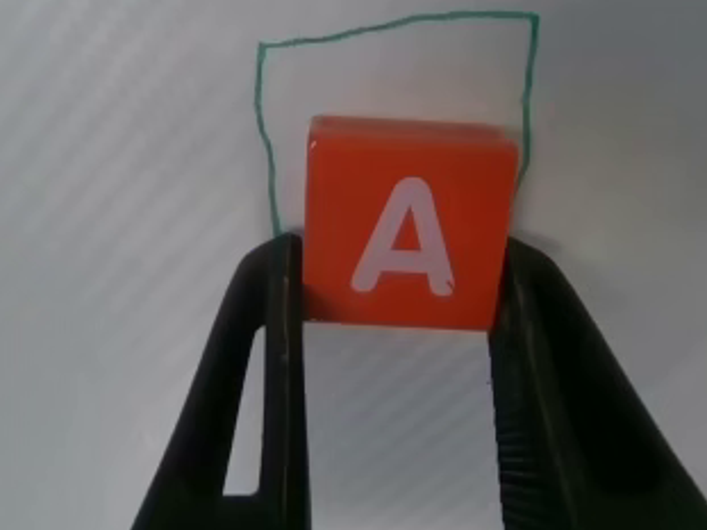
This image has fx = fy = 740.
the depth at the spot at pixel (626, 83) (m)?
0.116 m
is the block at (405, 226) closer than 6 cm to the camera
no
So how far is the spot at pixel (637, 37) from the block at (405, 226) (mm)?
45 mm
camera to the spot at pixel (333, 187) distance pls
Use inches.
4.2 in
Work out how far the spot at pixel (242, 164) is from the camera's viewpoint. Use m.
0.119 m
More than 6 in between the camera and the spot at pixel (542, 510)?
no
